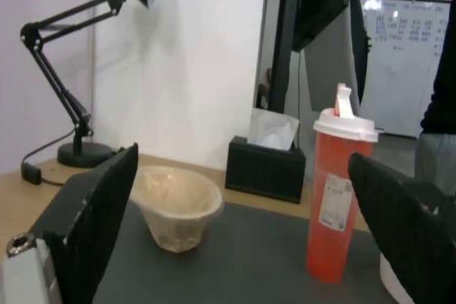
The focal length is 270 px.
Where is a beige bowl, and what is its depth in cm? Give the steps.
Location: (177, 201)
Edges: (163, 248), (185, 170)
Size in the image = √((185 − 163)² + (248 − 170)²) = 81 px
Actual size ≈ 14.5 cm
Depth = focal length × actual size / size in the image = 270 × 14.5 / 81 = 48.3 cm
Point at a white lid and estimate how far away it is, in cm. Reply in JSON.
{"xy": [348, 126], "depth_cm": 36.7}
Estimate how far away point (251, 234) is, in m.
0.51
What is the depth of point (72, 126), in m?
0.91
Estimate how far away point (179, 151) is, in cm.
89.9
